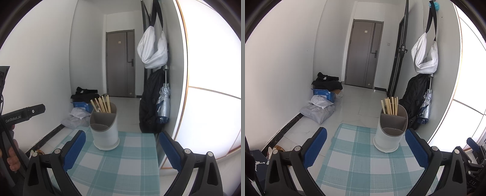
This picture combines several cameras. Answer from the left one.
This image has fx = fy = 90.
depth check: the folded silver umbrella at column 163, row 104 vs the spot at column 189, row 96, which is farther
The folded silver umbrella at column 163, row 104
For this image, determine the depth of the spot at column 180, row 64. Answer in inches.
12.3 inches
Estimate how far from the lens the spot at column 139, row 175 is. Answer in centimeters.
23.2 centimeters
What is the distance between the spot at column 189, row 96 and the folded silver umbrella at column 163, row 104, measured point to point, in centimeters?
16.6 centimeters
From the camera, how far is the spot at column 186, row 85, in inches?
12.0 inches
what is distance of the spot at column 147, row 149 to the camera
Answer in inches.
13.5 inches
